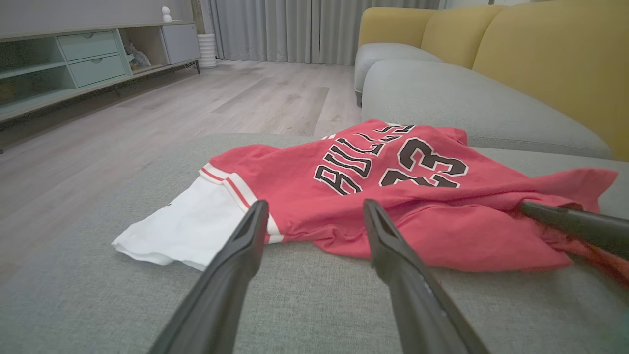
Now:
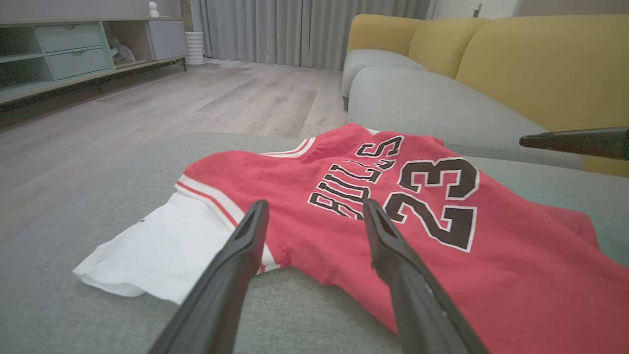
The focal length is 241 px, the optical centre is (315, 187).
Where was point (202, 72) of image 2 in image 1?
[215, 74]
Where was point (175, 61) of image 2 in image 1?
[188, 64]
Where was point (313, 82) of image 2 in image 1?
[324, 79]
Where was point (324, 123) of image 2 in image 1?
[338, 120]
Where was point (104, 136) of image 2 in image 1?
[125, 140]
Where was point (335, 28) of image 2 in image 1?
[345, 23]
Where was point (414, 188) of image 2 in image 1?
moved
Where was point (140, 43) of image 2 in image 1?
[155, 47]
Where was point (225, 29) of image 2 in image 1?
[235, 30]
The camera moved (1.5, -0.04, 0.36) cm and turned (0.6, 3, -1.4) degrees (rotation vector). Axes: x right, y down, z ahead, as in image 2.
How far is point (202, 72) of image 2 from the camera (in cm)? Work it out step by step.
Match in image 1: (215, 74)
Lens distortion: small
With the camera's turn undone = (215, 74) rotated by (-0.6, -3, 1.4) degrees = (203, 72)
Disparity in x = 203 - 202 = 1 px, too small to triangulate
Depth: about 256.4 cm
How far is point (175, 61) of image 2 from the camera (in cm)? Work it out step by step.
Match in image 1: (188, 64)
Lens distortion: small
With the camera's turn undone = (188, 64) rotated by (-0.6, -3, 1.4) degrees = (175, 60)
Disparity in y = 60 - 61 = -1 px, too small to triangulate
Depth: about 271.7 cm
